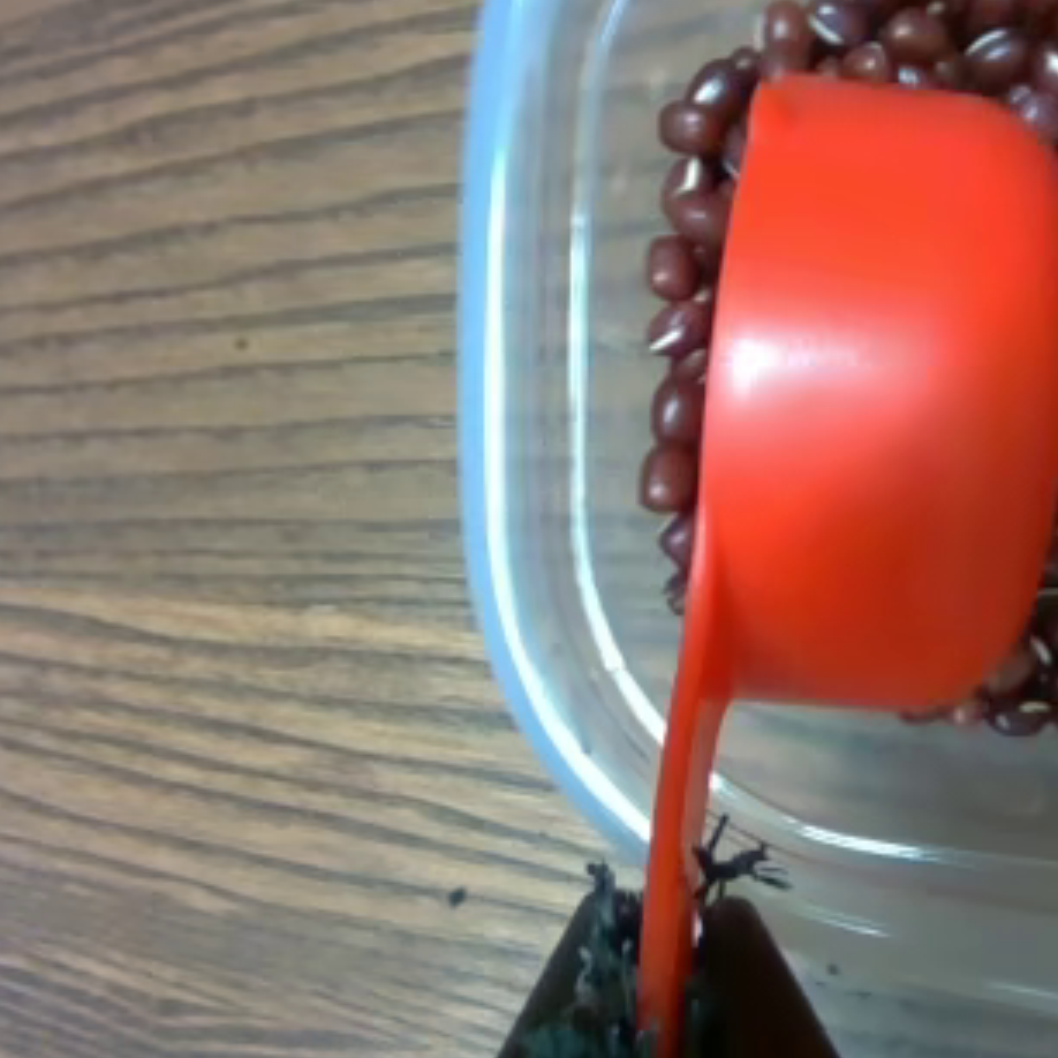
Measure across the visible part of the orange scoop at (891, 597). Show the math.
Real size ≈ 2.9 cm
Opposite edges: (694, 573), (1030, 615)
Size in pixels = √((1030 - 694)² + (615 - 573)²) = 339 px
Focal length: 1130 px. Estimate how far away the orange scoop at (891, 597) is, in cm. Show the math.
Distance = focal length × real size / size in pixels = 1130 × 2.9 / 339 = 9.7 cm
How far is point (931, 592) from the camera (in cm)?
9.2
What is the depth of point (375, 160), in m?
0.188
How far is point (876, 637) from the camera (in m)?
0.094
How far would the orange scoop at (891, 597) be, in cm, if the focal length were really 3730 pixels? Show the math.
Distance = focal length × real size / size in pixels = 3730 × 2.9 / 339 = 31.9 cm
